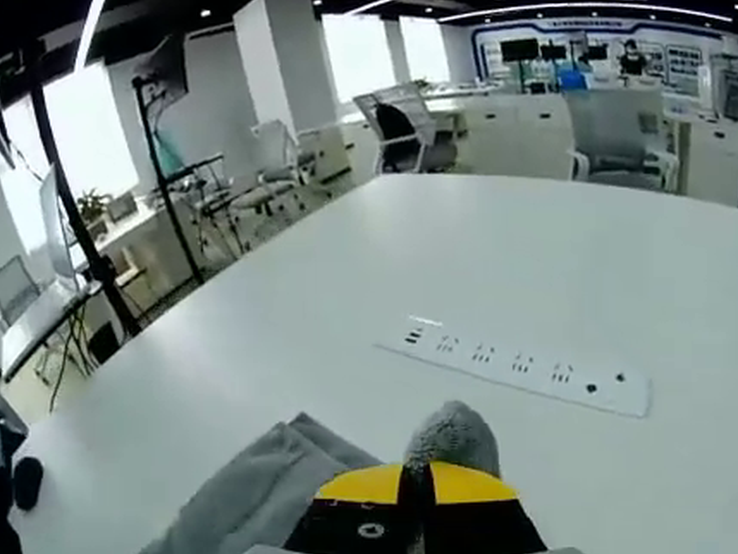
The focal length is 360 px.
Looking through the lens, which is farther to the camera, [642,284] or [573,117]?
[573,117]

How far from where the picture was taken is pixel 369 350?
0.405 m

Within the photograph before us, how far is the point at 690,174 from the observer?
154.7 cm

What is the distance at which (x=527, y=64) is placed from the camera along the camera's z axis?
4.563 metres

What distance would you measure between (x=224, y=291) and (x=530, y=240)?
1.779 feet

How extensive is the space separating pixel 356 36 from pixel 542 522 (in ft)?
20.441

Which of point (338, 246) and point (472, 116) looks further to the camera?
point (472, 116)

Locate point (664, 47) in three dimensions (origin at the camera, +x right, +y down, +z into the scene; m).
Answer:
(4.392, -3.755, 3.348)

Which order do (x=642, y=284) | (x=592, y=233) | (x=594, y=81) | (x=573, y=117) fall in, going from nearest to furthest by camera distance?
(x=642, y=284), (x=592, y=233), (x=573, y=117), (x=594, y=81)

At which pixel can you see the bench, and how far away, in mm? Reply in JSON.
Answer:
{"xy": [647, 296], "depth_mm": 352}

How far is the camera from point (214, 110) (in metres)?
4.082

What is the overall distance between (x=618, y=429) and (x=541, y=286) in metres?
0.228

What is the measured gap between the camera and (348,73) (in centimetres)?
490.0

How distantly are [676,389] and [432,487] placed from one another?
307mm

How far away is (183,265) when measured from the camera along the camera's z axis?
2814 millimetres

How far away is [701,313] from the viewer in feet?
0.968

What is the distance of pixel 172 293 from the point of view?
2774 millimetres

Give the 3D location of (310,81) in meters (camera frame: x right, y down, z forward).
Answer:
(-0.754, -2.368, 3.933)
